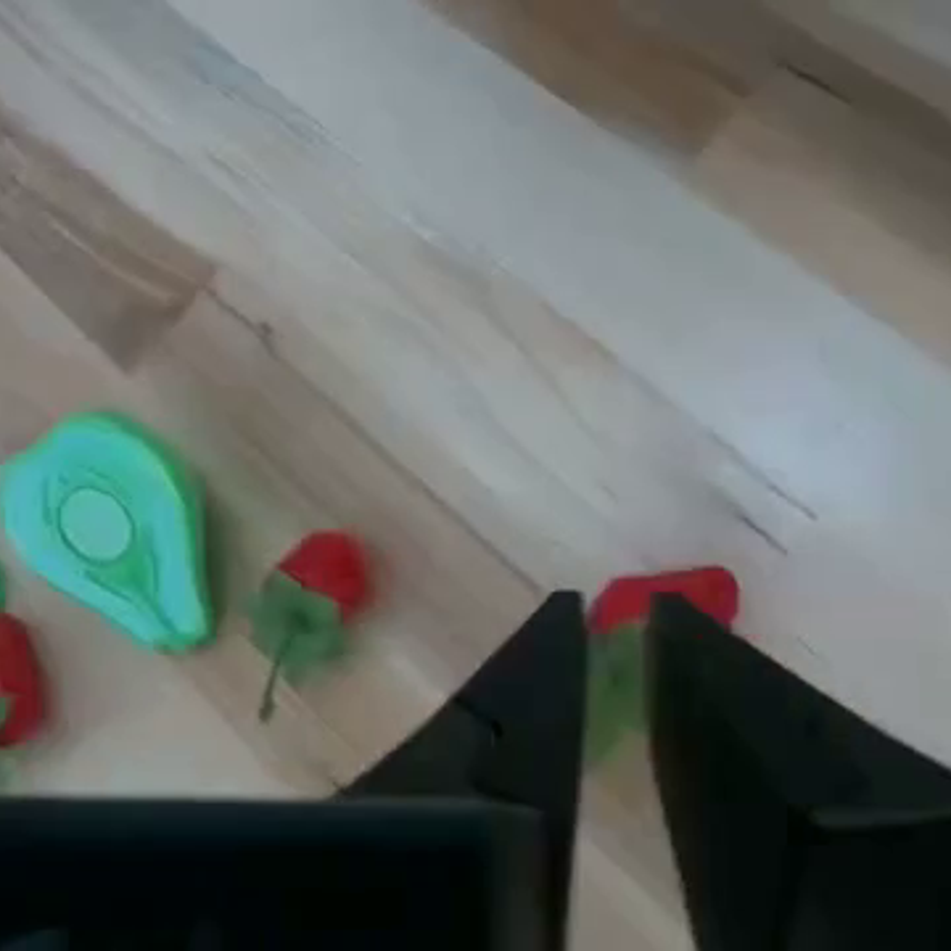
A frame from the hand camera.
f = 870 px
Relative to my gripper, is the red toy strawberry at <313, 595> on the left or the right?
Left, I think.
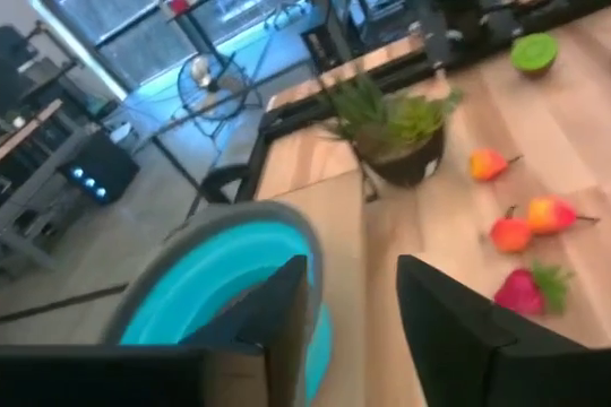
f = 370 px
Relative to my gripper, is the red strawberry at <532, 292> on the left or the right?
Right, I think.
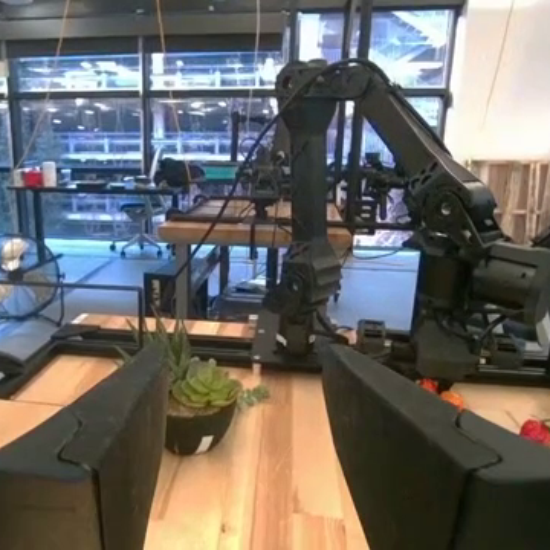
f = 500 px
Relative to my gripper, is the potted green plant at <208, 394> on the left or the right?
Left, I think.
